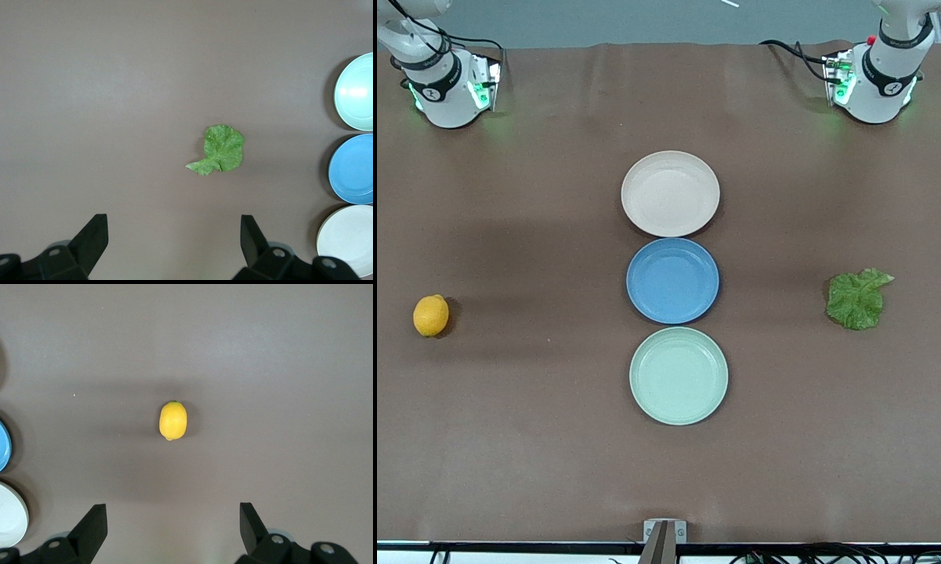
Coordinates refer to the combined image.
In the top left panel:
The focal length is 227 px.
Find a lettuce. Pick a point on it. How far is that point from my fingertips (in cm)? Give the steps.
Where the fingertips would meet: at (174, 227), depth: about 16.4 cm
Lettuce: at (220, 150), depth: about 61.0 cm
Ahead = object depth - fingertip depth = 61.0 - 16.4 = 44.6 cm
Right of the fingertips: about 9.7 cm
Down from the fingertips: about -4.2 cm
Distance = sqrt(ahead^2 + right^2 + down^2) = sqrt(44.6^2 + 9.7^2 + (-4.2)^2) = 45.8 cm
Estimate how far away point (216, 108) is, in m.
0.60
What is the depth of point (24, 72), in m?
0.58
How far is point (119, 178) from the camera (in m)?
0.63
